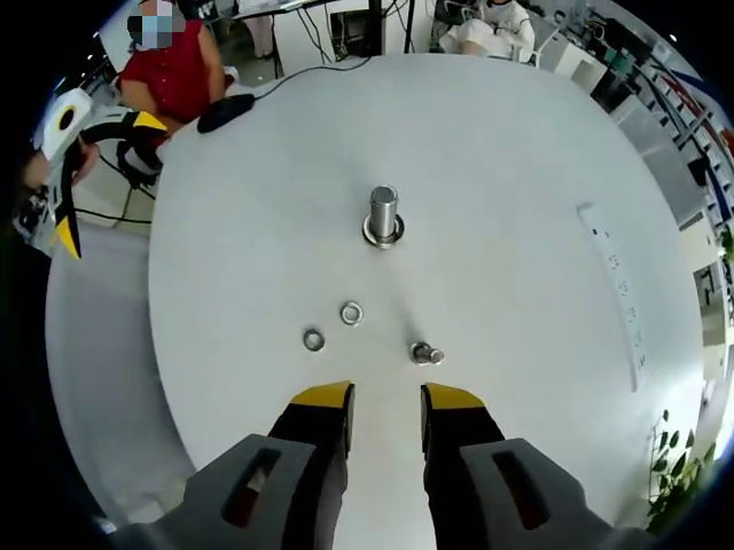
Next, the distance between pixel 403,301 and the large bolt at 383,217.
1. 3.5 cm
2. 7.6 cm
2.
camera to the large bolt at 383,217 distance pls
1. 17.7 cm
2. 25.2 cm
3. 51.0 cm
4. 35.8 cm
1.
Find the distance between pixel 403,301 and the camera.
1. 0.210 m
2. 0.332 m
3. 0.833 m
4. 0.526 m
1.
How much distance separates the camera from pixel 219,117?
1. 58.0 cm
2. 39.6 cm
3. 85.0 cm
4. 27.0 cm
4.
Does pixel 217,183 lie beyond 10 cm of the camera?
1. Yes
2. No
1.
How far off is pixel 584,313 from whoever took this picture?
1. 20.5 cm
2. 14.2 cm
1.
